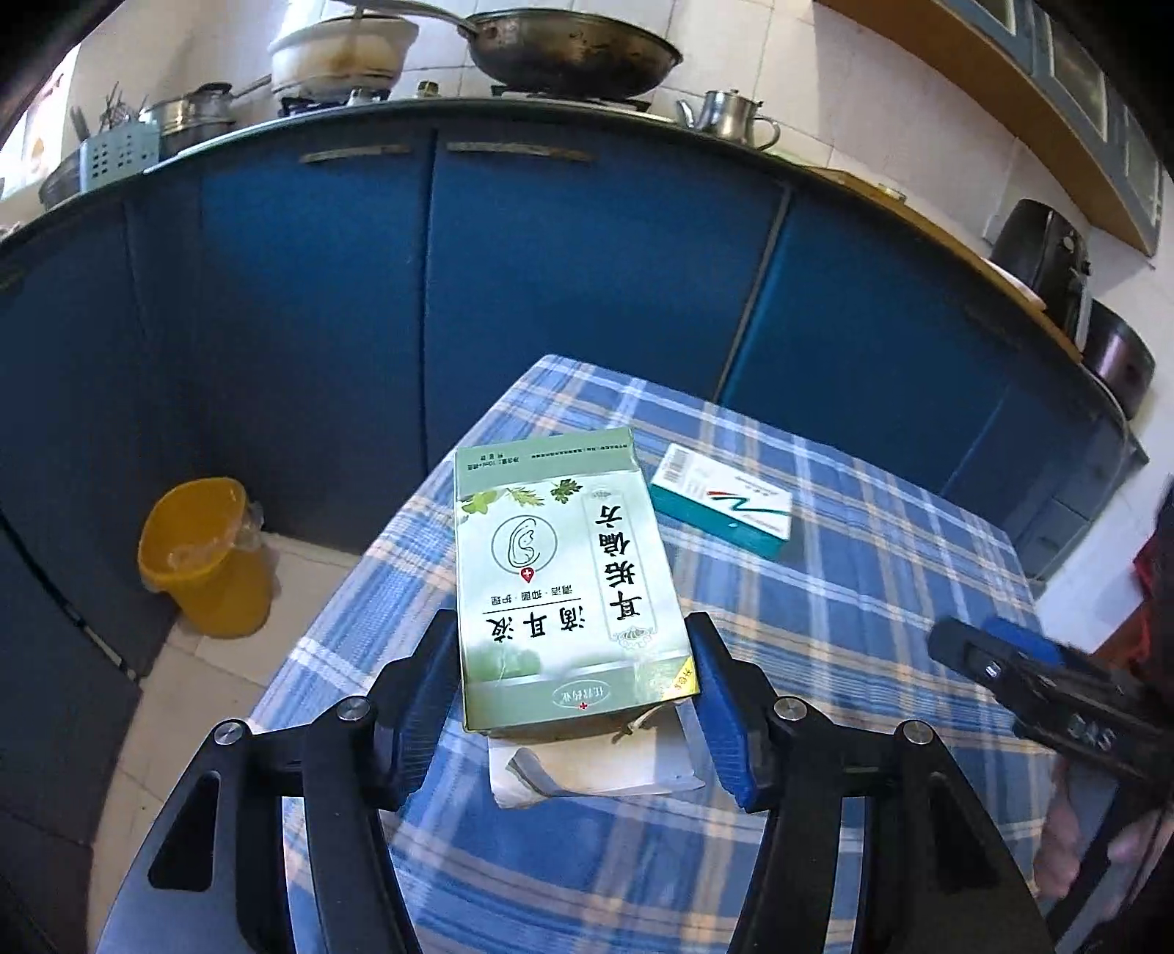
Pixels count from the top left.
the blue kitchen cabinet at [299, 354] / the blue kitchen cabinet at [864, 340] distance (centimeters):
75.8
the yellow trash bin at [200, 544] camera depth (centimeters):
51.5
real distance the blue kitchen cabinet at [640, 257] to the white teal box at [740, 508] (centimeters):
32.4
